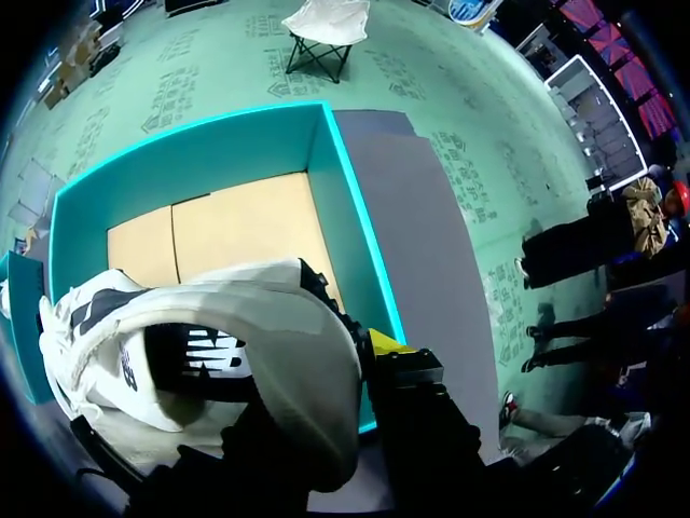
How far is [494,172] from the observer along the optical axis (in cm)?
164.3

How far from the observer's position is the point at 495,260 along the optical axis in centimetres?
141.0

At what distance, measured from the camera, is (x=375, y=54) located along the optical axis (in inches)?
64.71

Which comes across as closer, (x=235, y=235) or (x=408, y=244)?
(x=235, y=235)

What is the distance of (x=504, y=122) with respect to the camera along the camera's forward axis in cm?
199.5

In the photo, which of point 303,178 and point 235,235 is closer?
point 235,235

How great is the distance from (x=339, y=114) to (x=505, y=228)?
4.919 ft

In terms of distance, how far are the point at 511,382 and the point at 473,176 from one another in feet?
5.55

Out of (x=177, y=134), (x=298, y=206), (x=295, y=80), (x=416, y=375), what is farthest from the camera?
(x=295, y=80)

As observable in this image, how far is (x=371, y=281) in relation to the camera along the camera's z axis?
185mm

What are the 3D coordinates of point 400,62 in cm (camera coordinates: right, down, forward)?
(51.2, -189.2, 171.4)

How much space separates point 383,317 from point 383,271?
0.127 feet

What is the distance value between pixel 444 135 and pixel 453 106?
54.7cm

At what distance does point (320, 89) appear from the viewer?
1.34 meters

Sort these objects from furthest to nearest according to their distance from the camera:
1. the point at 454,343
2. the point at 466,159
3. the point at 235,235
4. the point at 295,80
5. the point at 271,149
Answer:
the point at 466,159
the point at 295,80
the point at 454,343
the point at 235,235
the point at 271,149

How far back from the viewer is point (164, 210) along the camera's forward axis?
0.24 m

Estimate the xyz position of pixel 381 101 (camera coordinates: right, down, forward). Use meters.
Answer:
(0.232, -1.095, 1.453)

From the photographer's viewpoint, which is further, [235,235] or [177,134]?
[235,235]

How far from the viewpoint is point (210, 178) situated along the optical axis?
0.793ft

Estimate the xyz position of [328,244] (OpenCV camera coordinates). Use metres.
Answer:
(-0.028, -0.005, 0.289)

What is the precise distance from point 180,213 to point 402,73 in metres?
2.23

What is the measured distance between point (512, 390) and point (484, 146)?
2.15 m

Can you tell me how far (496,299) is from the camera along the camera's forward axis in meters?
1.34
